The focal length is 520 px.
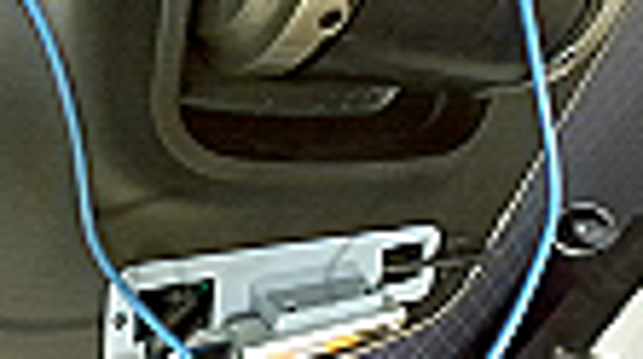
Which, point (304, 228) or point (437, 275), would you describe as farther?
point (437, 275)

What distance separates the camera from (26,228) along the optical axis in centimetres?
19.8

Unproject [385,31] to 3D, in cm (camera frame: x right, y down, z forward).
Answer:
(2.2, -5.1, 17.9)

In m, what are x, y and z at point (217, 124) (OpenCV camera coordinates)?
(-0.051, -0.027, 0.253)

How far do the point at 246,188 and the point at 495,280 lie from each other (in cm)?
103.4

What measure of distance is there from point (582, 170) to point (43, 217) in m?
1.221

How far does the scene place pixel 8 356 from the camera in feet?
0.681

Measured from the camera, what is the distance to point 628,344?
963 mm

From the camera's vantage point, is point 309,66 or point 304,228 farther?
point 304,228

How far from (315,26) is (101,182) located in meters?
0.111

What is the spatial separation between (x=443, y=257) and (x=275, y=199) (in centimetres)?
15.1

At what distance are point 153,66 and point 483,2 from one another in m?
0.122

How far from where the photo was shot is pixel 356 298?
28.4 cm

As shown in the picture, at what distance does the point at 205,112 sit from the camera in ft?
0.846

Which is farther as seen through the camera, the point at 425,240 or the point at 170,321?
the point at 425,240

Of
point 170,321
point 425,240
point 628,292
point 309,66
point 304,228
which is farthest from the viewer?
point 628,292

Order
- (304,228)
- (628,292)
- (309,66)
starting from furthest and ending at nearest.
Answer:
1. (628,292)
2. (304,228)
3. (309,66)

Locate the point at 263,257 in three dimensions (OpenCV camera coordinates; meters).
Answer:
(-0.031, 0.041, 0.271)

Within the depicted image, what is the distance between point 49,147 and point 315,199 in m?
0.135

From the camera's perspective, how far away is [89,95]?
0.197m

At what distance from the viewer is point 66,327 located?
0.722 ft

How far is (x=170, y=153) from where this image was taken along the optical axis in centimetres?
20.0

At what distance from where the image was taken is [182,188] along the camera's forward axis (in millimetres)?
227
